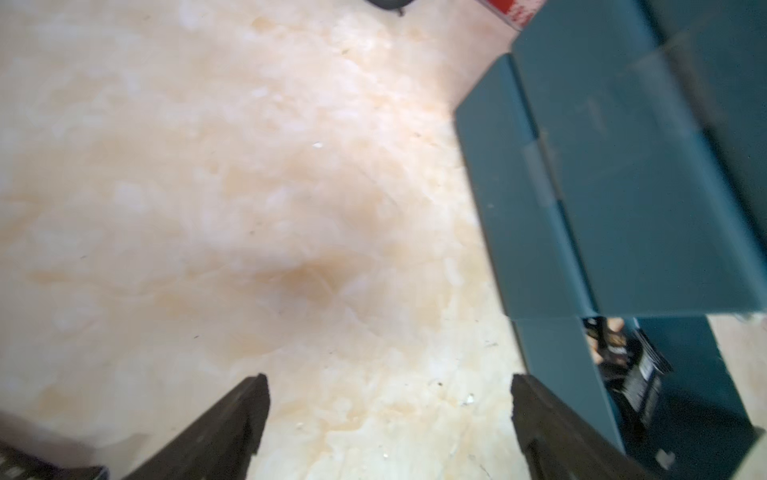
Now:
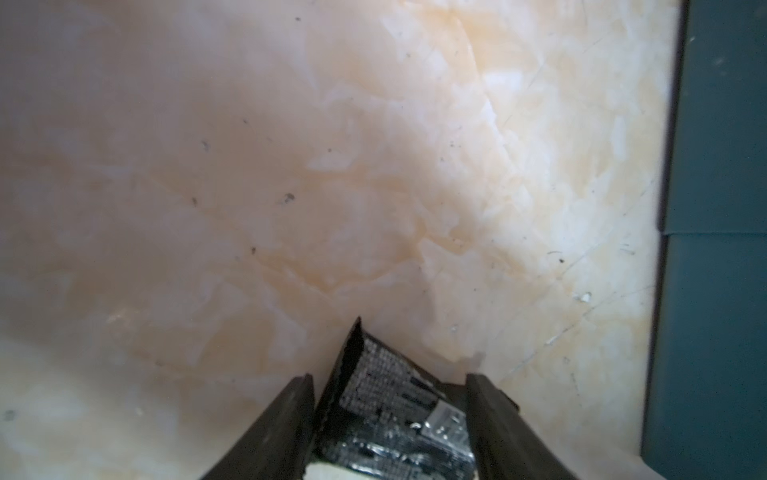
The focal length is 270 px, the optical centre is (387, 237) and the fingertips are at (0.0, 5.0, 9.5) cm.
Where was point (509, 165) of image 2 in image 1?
[377, 339]
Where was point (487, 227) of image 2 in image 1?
[374, 394]
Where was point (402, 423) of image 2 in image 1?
out of view
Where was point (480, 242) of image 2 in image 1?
[372, 408]
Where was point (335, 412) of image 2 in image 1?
out of view
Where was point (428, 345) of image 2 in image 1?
out of view
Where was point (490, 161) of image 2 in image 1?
[362, 345]
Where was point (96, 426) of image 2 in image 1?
out of view
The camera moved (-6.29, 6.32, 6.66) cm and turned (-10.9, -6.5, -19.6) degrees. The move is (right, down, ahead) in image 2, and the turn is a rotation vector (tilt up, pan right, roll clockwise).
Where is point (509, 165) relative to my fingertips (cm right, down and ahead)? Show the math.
In image 1: (377, 339)
Lens distortion: small
With the camera's turn undone = (377, 339) rotated by (10.9, 6.5, 19.6) degrees = (383, 281)
Disparity in x = 383 - 509 = -126 px
Pixels from centre = 383 - 387 = -4 px
Depth = (focal length × move right - pixels from centre × move ahead) / disparity = (270 × (-6.29) - (-4) × 6.66) / (-126) = (-1698.3 - (-26.64)) / (-126) = -1671.66 / (-126) = 13.3 cm
Right of the camera ≈ 6.0 cm
Down from the camera ≈ -3.3 cm
From the fingertips = (right, down, depth) - fingertips = (6.0, -3.3, 13.3) - (0.0, 5.0, 9.5) = (6.0, -8.3, 3.8) cm
Between the fingers? no
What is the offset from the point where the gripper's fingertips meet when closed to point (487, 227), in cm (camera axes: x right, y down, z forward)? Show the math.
In image 1: (374, 394)
Lens distortion: small
With the camera's turn undone = (374, 394) rotated by (10.9, 6.5, 19.6) degrees = (365, 324)
Disparity in x = 365 - 487 = -122 px
Pixels from centre = 365 - 387 = -22 px
Depth = (focal length × move right - pixels from centre × move ahead) / disparity = (270 × (-6.29) - (-22) × 6.66) / (-122) = (-1698.3 - (-146.52)) / (-122) = -1551.78 / (-122) = 12.7 cm
Right of the camera = (x - centre x) × depth / focal length = (487 - 387) × 12.7 / 270 = 4.7 cm
Down from the camera = (y - centre y) × depth / focal length = (227 - 237) × 12.7 / 270 = -0.5 cm
From the fingertips = (right, down, depth) - fingertips = (4.7, -0.5, 12.7) - (0.0, 5.0, 9.5) = (4.7, -5.5, 3.2) cm
Between the fingers? no
